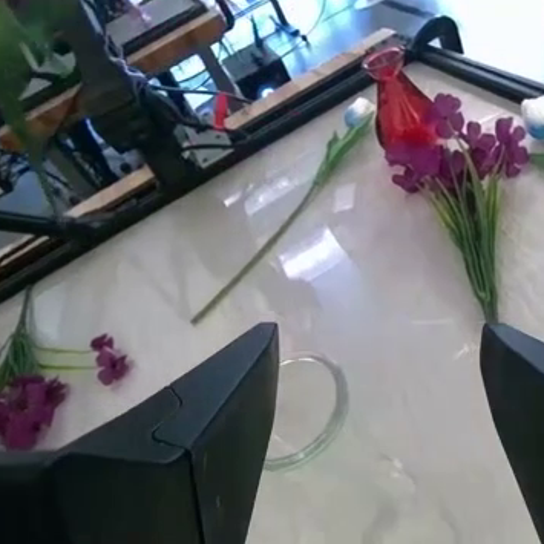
The arm brings its fingertips to the white tulip seen at (x=543, y=115) by translating the gripper 162 mm to the right, 25 mm up and 357 mm forward.
